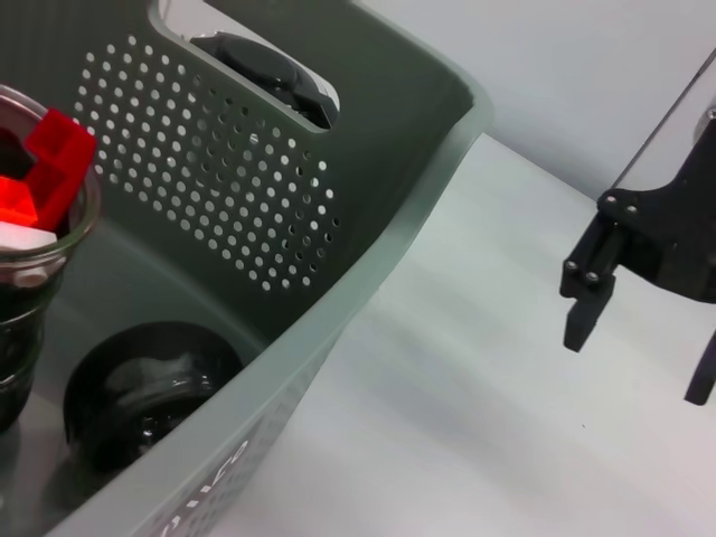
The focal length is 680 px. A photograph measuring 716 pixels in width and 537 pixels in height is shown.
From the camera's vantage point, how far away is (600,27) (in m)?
0.754

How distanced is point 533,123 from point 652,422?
435 mm

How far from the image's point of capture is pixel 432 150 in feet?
1.003

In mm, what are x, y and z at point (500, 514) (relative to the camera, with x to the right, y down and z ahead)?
(82, 132, 377)

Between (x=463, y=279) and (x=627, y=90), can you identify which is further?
(x=627, y=90)

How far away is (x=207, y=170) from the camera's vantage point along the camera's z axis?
37.5 centimetres

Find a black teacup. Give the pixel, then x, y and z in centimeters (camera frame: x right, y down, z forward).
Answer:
(143, 394), at (-7.7, 4.5, 25.5)

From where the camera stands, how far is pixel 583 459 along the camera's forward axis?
17.32 inches

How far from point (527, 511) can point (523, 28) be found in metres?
0.589

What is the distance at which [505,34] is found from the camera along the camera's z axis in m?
0.803

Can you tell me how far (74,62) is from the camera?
0.369m

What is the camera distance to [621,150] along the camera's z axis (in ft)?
2.610

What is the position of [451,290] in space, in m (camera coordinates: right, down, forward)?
(0.078, 0.013, 0.527)

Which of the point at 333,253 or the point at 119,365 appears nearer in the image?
the point at 119,365

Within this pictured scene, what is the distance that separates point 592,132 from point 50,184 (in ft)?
2.299

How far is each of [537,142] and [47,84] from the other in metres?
0.606

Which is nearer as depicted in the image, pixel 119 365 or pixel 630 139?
pixel 119 365

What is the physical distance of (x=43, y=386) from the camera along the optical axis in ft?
1.041
